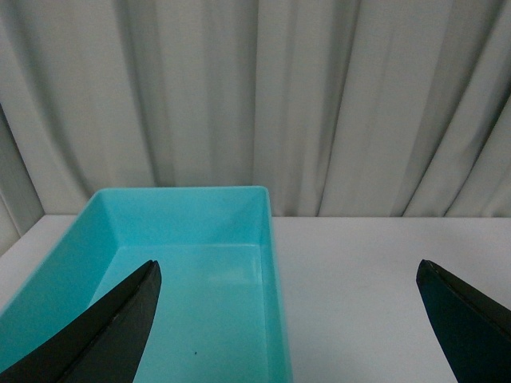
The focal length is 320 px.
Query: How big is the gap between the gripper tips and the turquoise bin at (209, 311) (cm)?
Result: Around 32.1 centimetres to the turquoise bin at (209, 311).
